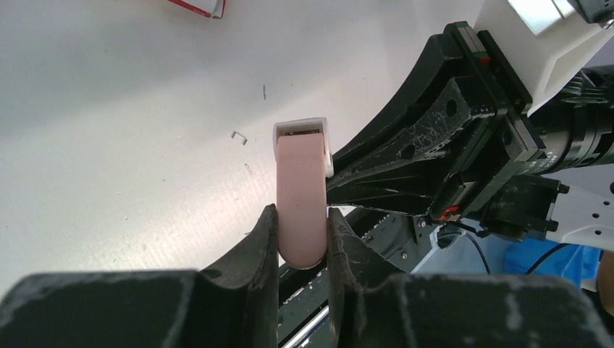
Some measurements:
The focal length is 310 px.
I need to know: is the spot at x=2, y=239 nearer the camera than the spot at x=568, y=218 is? Yes.
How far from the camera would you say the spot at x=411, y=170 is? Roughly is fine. Around 0.18 meters.
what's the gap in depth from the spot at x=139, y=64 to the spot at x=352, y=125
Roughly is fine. Around 0.14 meters.
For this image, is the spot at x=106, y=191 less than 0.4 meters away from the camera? Yes.
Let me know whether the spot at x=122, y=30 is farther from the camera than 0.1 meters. Yes.
